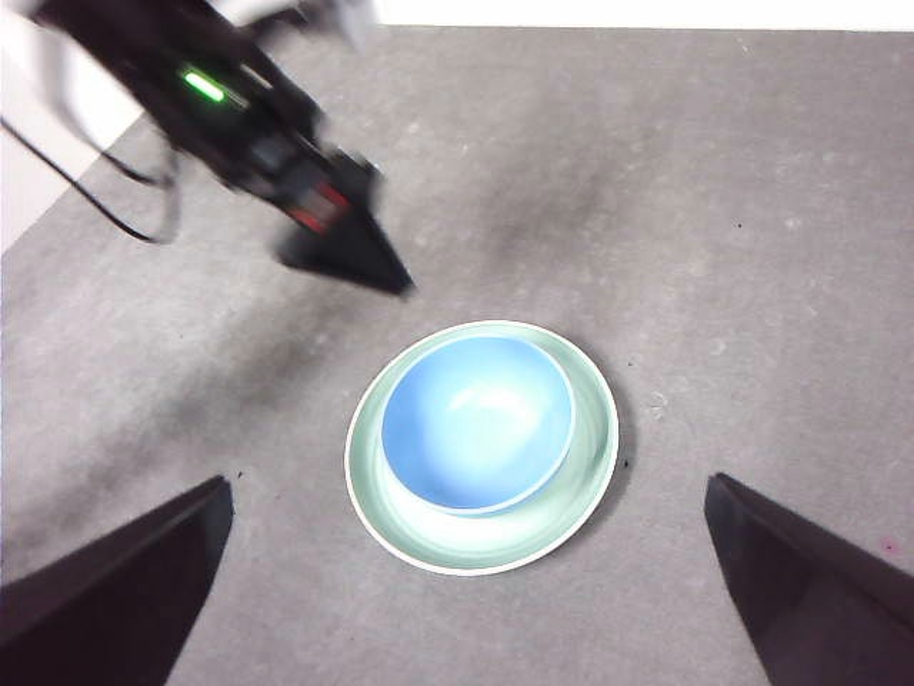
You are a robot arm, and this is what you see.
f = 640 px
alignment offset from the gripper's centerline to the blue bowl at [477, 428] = 0.7 cm to the right; 16.7 cm down
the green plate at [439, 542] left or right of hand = Left
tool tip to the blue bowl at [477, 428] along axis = 32.8 cm
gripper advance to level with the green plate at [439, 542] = 26.0 cm
